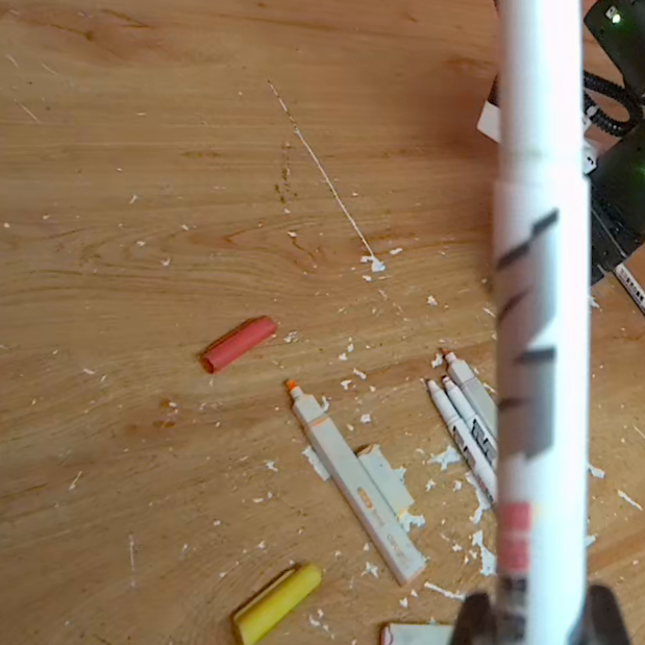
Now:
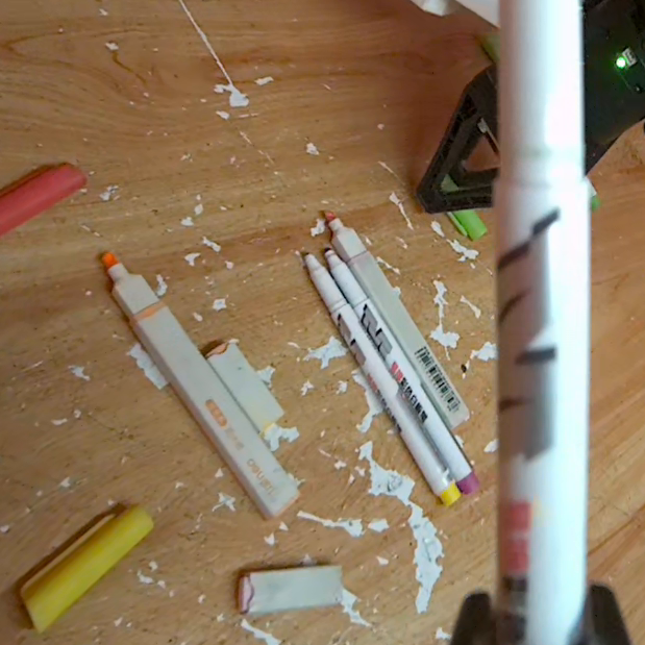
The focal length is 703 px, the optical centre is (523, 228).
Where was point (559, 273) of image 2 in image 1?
moved
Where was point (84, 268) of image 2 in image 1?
[274, 390]
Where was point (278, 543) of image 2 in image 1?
[410, 606]
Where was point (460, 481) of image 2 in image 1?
hidden
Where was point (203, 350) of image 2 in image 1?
[355, 451]
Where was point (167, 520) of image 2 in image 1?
[330, 578]
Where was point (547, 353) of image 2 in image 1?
moved
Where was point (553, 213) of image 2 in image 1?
moved
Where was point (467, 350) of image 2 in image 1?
hidden
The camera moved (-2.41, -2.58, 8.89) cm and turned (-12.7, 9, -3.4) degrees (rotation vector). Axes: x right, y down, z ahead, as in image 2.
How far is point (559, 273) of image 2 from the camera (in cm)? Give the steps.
Same point in image 1: it moved, so can't triangulate
Estimated depth ≈ 7.2 cm
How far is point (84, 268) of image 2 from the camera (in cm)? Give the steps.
Same point in image 1: (274, 390)
Lens distortion: small, but non-square pixels can throw off triangulation
Estimated depth ≈ 28.2 cm
